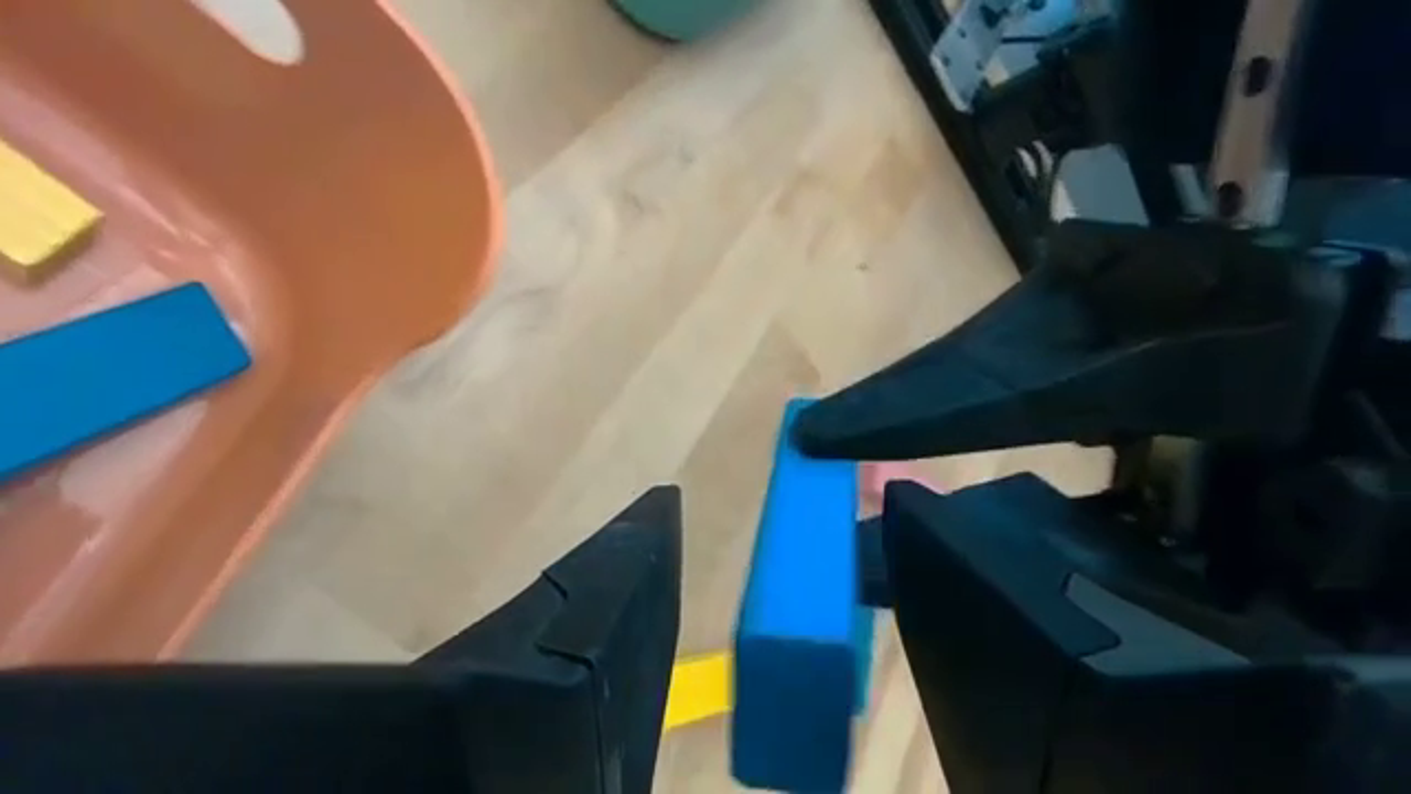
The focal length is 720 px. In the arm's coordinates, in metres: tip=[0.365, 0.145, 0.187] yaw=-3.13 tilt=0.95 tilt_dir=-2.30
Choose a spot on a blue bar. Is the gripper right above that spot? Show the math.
Blue bar: pixel (111, 387)
Going straight down, the gripper lands at: (777, 527)
Error right in the image ~ -0.078 m
Error up in the image ~ 0.044 m
Image right, in the arm's axes = (cos(yaw), sin(yaw)) = (cos(-3.13), sin(-3.13)) = (-1.000, -0.012)
Image up, in the arm's axes = (-sin(yaw), cos(yaw)) = (0.012, -1.000)
Move = error right * image right + error up * image up = -0.078 * (-1.000, -0.012) + 0.044 * (0.012, -1.000) = (0.079, -0.043) m
New position = tip + move = (0.365, 0.145) + (0.079, -0.043) = (0.444, 0.102) m
Distance to move = sqrt(0.079**2 + (-0.043)**2) = 0.090 m
Lined up (within 0.02 m)? 0.090 >= 0.02, so no
